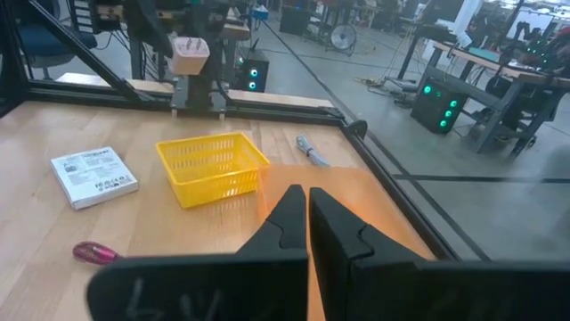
How far is the spot at pixel x=486, y=72 from the spot at pixel x=465, y=19?
[A] 17.3ft
[B] 9.2ft
[C] 2.6ft
[D] 4.9ft
Answer:
C
What's the range from the camera to the spot at pixel x=381, y=175?
[A] 1.9ft
[B] 3.9ft
Answer:
A
Find the difference in distance from the camera, the spot at pixel x=465, y=19 versus the spot at pixel x=142, y=201.
[A] 10.5ft
[B] 2.8ft
[C] 5.4ft
[D] 20.3ft
Answer:
A
